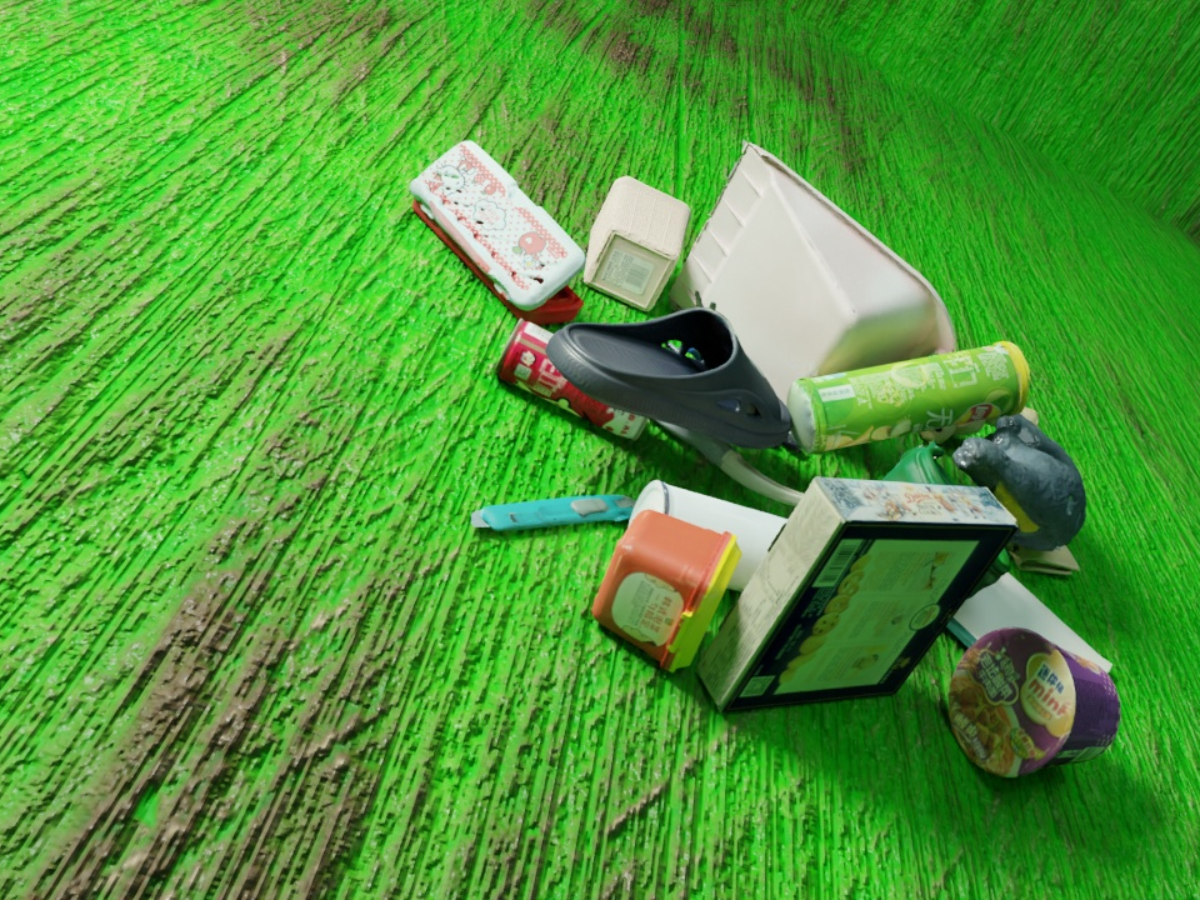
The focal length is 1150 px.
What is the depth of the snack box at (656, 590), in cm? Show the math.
Opposite edges: (728, 533), (664, 670)
True size across the view ~ 10.5 cm
Size in the image = sqrt((728 - 664)**2 + (670 - 533)**2) = 151 px
Distance = focal length * true size / size in the image = 1150 * 10.5 / 151 = 80.0 cm
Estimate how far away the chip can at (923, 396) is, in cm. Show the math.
Opposite edges: (792, 422), (1029, 378)
True size across the view ~ 22.3 cm
Size in the image = sqrt((1029 - 792)**2 + (422 - 378)**2) = 241 px
Distance = focal length * true size / size in the image = 1150 * 22.3 / 241 = 106.4 cm
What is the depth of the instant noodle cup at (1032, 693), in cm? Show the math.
Opposite edges: (946, 702), (1119, 702)
True size across the view ~ 13.5 cm
Size in the image = 1119 - 946 = 173 px
Distance = focal length * true size / size in the image = 1150 * 13.5 / 173 = 89.7 cm
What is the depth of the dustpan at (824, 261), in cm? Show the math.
Opposite edges: (733, 169), (956, 348)
True size across the view ~ 28.6 cm
Size in the image = sqrt((956 - 733)**2 + (348 - 169)**2) = 286 px
Distance = focal length * true size / size in the image = 1150 * 28.6 / 286 = 115.0 cm
